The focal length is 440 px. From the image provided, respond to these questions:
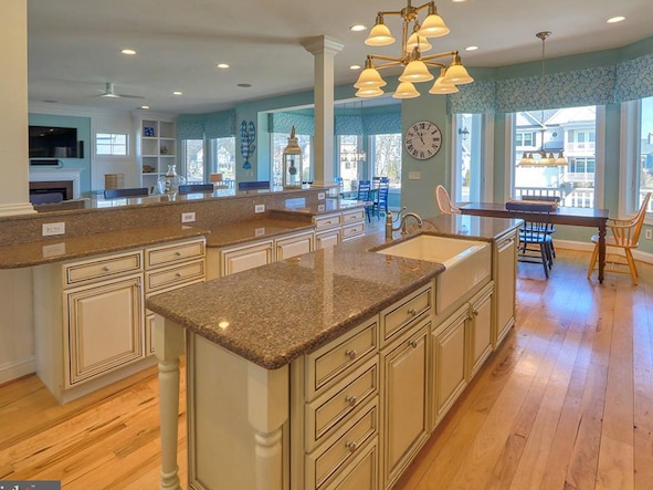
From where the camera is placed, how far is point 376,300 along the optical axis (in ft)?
4.64

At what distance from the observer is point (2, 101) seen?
91.7 inches

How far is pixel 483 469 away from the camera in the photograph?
71.6 inches

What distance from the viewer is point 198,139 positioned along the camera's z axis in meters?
11.1

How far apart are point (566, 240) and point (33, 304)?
6.54m

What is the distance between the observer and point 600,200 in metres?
6.01

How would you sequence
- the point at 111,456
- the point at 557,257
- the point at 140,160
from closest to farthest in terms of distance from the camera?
the point at 111,456
the point at 557,257
the point at 140,160

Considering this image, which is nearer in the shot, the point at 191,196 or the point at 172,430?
the point at 172,430

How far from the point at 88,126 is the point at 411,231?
953cm

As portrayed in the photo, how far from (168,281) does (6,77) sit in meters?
1.38

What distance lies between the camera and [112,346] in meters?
2.46

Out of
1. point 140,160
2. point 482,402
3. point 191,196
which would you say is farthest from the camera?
point 140,160

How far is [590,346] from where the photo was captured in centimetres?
303

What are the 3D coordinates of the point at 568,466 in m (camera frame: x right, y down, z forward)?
(1.02, 0.93, 1.84)

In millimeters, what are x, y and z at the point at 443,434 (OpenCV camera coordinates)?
(549, 885, 2050)

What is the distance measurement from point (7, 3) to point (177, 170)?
366 inches

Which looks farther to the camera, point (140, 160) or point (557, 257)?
point (140, 160)

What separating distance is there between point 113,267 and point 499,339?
94.3 inches

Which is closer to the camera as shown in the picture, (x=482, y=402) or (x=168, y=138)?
(x=482, y=402)

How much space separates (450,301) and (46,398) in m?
2.20

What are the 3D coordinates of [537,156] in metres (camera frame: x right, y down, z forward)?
(2.93, -1.23, 6.05)

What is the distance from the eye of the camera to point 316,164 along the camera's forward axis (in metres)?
4.95

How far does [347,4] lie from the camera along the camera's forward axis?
12.5ft
